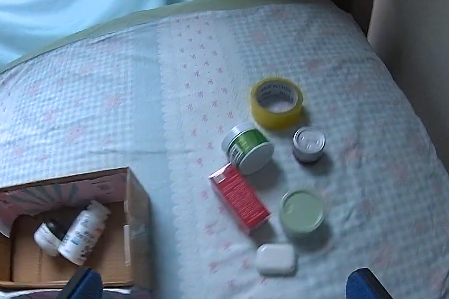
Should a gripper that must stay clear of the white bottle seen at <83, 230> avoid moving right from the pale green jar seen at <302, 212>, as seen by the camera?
no
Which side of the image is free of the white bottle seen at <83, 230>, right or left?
right
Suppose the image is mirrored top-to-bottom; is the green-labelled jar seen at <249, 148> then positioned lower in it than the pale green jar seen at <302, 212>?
yes
